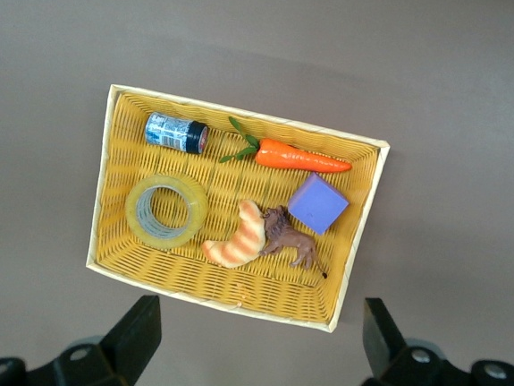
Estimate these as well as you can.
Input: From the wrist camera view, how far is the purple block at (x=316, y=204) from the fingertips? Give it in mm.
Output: 331 millimetres
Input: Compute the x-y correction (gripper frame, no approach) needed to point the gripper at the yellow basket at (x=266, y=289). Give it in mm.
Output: Left 20 millimetres and down 159 millimetres
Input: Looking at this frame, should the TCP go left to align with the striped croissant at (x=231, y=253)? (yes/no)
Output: Yes
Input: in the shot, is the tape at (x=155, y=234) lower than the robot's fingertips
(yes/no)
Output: No
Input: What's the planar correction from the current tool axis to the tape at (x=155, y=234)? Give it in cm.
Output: Left 18.7 centimetres and down 6.5 centimetres
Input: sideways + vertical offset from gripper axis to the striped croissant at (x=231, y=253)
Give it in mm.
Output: Left 74 millimetres and down 97 millimetres
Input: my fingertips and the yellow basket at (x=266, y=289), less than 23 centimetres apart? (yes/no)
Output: No
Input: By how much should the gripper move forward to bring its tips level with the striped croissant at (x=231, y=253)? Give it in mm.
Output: 360 millimetres
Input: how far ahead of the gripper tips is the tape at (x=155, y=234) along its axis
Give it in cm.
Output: 35.7 centimetres
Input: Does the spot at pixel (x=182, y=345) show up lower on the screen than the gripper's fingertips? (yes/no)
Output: Yes
